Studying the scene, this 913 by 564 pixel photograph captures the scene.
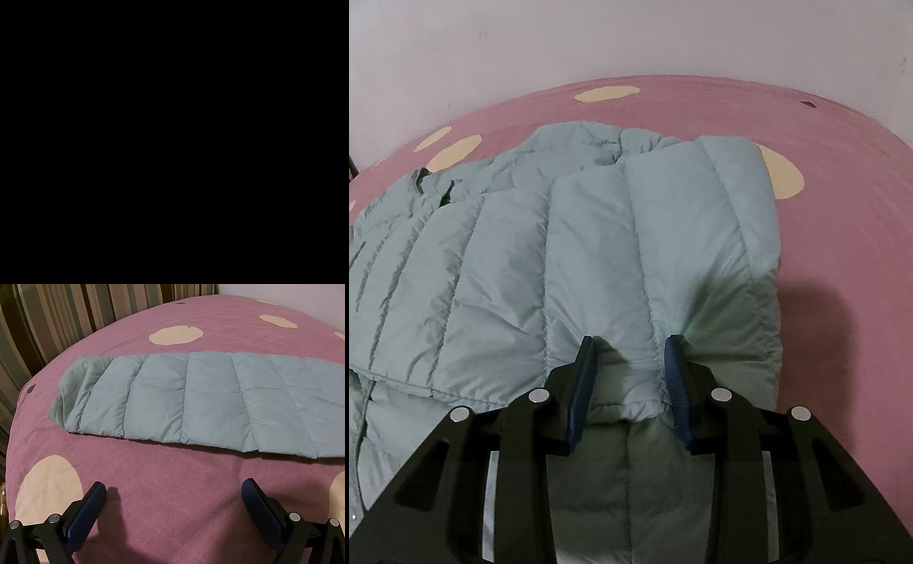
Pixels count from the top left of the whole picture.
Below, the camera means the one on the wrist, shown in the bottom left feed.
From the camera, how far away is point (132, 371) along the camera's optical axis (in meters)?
0.188

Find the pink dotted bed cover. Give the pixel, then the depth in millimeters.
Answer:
(171, 526), 100 millimeters

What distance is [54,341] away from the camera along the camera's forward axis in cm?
41.4

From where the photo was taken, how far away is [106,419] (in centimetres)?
15.4

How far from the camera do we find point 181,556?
0.277ft

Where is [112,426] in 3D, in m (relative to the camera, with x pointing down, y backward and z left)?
(0.002, -0.150, 0.056)

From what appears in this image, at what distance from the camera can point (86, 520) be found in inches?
2.98

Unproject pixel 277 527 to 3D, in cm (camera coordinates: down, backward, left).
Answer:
(4.9, -5.8, -5.1)

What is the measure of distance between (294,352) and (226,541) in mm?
327

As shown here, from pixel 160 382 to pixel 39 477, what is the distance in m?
0.170

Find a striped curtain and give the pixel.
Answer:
[22,309]

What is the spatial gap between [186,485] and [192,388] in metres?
0.091

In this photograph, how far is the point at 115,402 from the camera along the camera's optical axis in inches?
6.39

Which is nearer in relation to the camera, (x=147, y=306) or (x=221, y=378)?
(x=221, y=378)

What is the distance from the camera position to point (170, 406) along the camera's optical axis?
5.93 inches

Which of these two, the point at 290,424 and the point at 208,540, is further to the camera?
the point at 290,424

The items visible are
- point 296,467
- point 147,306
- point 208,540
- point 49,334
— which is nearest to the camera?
point 208,540

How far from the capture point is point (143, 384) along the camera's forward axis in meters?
0.172

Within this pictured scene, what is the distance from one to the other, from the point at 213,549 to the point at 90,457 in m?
0.130
